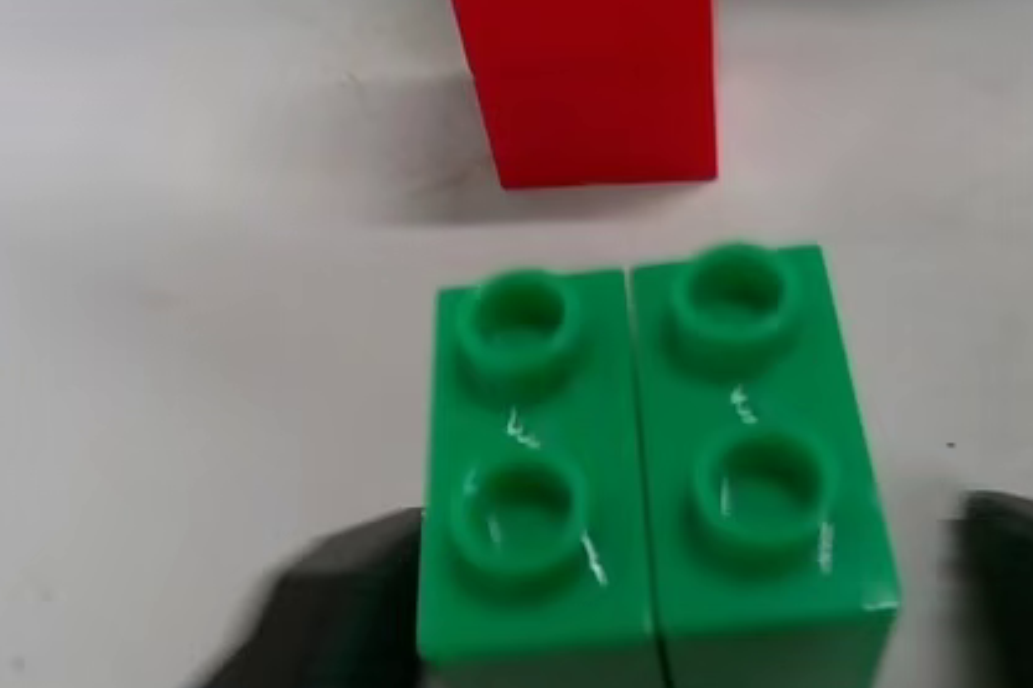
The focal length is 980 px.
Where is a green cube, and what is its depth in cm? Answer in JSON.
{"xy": [776, 587], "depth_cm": 6.7}
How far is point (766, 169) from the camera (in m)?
0.13
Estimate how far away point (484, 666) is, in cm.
6.9
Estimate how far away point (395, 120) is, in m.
0.14
